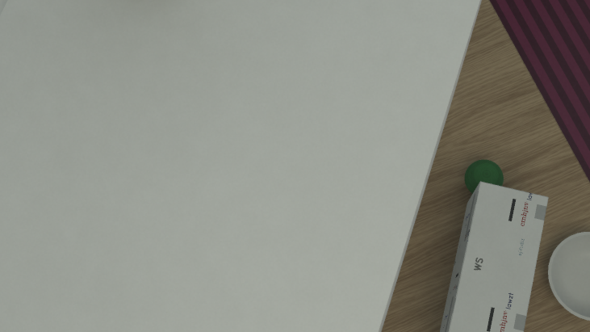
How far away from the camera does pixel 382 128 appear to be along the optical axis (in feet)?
1.114

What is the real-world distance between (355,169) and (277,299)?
72 mm

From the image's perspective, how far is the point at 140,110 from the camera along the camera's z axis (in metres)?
0.356

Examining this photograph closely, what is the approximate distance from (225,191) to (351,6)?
115mm

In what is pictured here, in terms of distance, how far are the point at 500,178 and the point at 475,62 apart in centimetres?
14.7

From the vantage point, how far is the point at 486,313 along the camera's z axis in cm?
61.3

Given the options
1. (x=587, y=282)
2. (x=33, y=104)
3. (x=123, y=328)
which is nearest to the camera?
(x=123, y=328)

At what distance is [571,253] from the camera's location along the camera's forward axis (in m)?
0.705

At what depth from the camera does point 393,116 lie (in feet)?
1.118

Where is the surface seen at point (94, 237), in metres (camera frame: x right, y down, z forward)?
(-0.097, 0.035, 0.342)

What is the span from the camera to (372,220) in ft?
1.078

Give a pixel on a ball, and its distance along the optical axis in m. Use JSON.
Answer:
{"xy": [483, 174], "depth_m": 0.704}

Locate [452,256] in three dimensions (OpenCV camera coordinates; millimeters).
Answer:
(164, 94, 725)

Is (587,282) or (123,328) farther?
(587,282)

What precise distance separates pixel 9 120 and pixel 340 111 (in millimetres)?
169

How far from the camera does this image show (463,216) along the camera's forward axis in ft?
2.409

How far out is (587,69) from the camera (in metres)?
1.714
